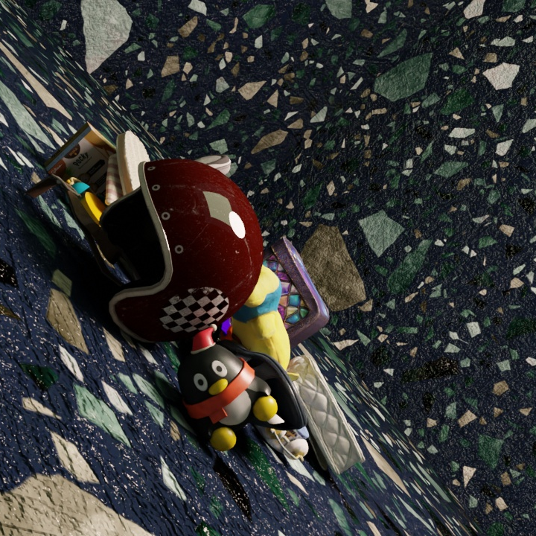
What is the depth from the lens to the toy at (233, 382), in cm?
80.3
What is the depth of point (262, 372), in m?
0.913
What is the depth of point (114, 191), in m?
1.069
